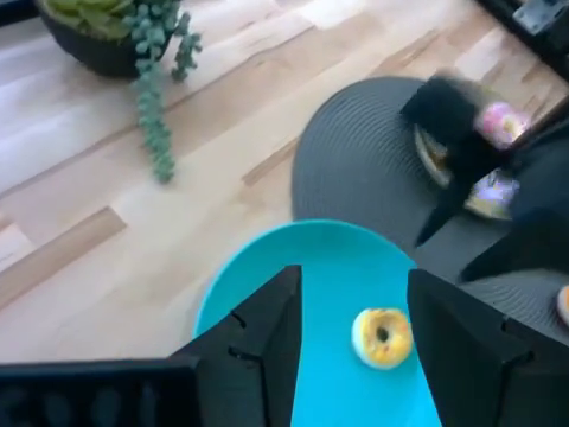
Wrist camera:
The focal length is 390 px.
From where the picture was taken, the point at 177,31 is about 32.3 centimetres away.
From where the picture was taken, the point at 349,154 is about 38.5 centimetres away.
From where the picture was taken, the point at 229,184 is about 33.9 centimetres away.
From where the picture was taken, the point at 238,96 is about 38.3 centimetres away.
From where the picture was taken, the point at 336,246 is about 31.8 centimetres away.
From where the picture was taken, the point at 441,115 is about 20.5 centimetres away.
